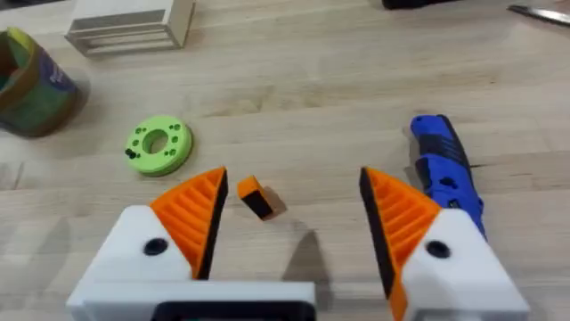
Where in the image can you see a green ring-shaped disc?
(159,145)

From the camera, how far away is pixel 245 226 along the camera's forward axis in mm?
391

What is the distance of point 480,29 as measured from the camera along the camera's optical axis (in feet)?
1.496

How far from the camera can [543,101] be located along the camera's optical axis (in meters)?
0.397

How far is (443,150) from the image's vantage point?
1.165 ft

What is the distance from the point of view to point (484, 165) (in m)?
0.376

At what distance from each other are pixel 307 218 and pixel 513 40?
1.207 feet

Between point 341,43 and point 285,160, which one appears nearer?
point 285,160

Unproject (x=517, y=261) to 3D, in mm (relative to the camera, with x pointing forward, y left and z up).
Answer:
(329, -232, -107)

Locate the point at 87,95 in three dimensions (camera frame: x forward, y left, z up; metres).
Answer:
(0.528, 0.326, 0.097)

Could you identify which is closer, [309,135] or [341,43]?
[309,135]

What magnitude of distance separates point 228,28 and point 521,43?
1.410 ft

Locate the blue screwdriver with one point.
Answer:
(445, 169)

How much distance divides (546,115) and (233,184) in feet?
1.276

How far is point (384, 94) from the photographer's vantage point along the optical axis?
43.7 centimetres

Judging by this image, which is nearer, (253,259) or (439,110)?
(253,259)

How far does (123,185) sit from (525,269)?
48.3 centimetres

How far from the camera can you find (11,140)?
1.681ft

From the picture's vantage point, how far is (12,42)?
0.449 metres
